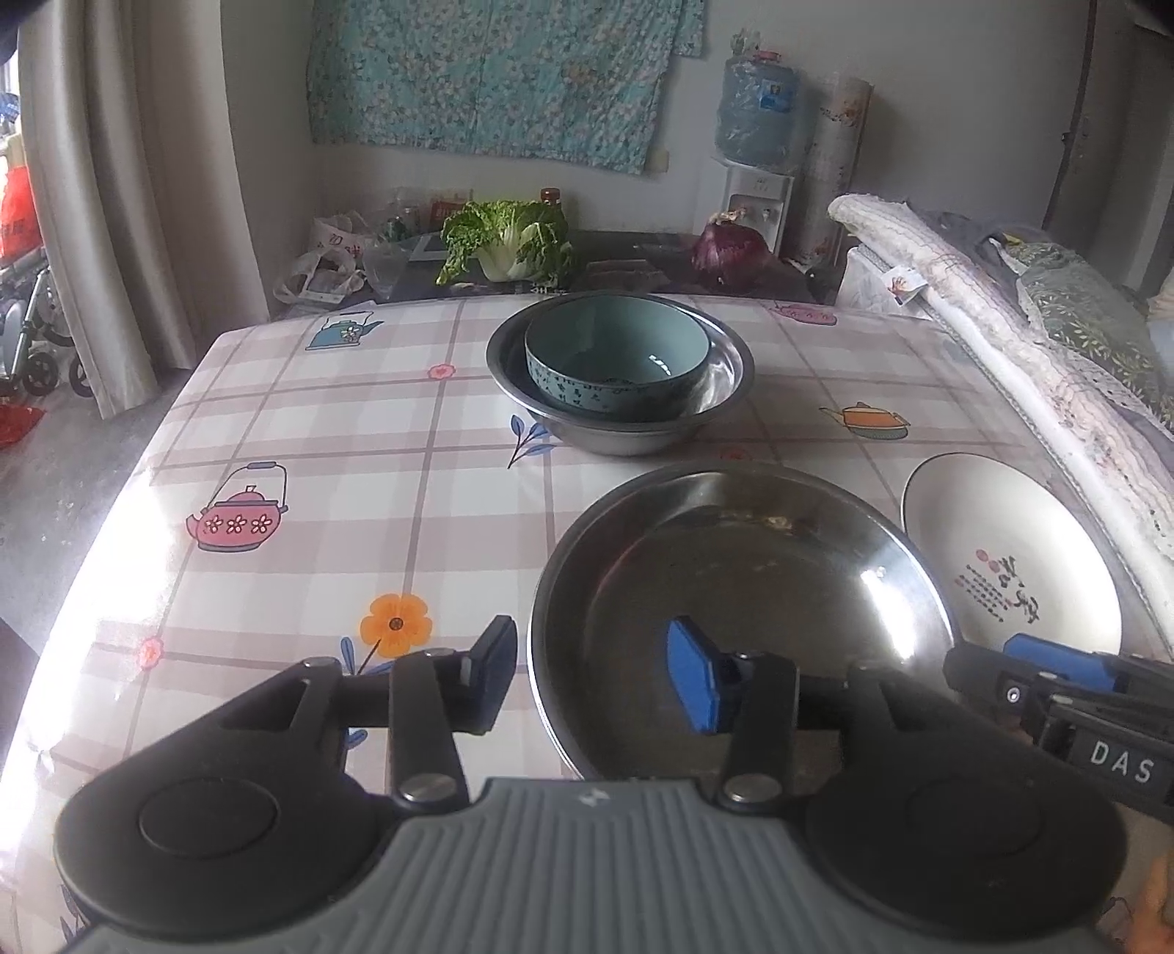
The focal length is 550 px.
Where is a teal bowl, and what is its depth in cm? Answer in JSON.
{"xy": [613, 356], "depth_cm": 36.4}
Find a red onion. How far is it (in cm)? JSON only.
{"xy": [731, 253], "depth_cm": 58.9}
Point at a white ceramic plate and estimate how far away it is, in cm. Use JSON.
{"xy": [1012, 561], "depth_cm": 27.8}
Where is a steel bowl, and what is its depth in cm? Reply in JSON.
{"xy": [776, 561], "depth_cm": 27.2}
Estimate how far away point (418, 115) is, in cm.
148.4
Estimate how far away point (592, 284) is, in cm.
63.1
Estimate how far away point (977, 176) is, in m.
1.605
